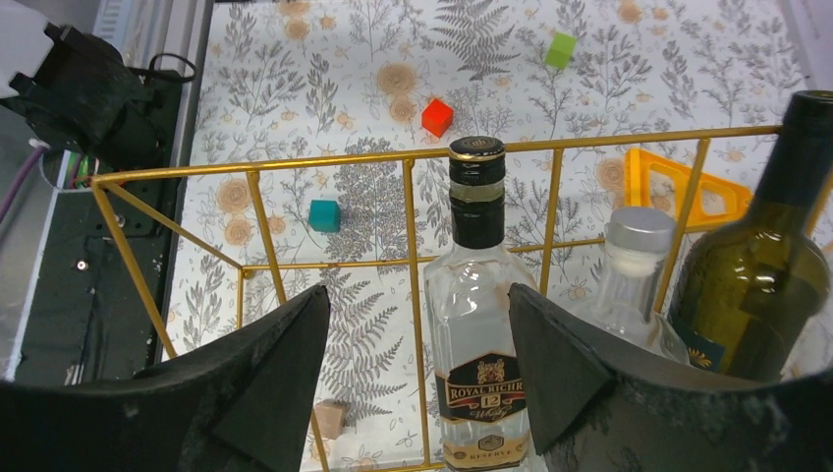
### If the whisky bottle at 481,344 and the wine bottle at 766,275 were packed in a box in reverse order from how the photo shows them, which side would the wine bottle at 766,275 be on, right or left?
left

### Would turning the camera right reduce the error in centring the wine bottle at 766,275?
yes

